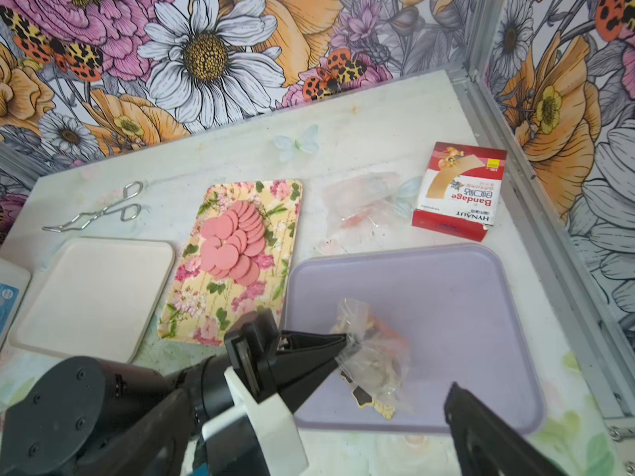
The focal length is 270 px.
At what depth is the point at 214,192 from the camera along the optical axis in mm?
558

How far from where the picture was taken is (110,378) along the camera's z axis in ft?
0.536

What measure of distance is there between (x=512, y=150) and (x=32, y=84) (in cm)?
100.7

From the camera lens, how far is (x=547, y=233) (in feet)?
1.335

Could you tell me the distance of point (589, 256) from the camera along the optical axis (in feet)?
1.254

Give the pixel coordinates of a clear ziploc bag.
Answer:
[374, 357]

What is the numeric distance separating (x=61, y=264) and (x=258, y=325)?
591mm

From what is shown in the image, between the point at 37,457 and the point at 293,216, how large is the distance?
38.9 centimetres

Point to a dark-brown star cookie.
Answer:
(362, 397)

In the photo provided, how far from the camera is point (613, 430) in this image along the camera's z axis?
10.99 inches

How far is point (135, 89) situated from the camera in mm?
634

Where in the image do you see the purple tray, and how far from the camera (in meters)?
(462,309), 0.355 meters

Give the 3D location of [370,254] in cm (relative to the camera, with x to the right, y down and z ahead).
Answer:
(8.2, 2.5, 41.5)

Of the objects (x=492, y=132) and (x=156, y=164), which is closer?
(x=492, y=132)

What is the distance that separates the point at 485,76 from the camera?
1.957ft

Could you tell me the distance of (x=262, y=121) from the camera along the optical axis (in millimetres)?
645

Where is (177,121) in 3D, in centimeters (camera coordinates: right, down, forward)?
(-35.9, -27.7, 70.2)

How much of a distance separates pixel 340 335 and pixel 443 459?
0.202m

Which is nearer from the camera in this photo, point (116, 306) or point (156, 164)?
point (116, 306)

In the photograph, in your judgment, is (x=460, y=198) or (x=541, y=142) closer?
(x=460, y=198)
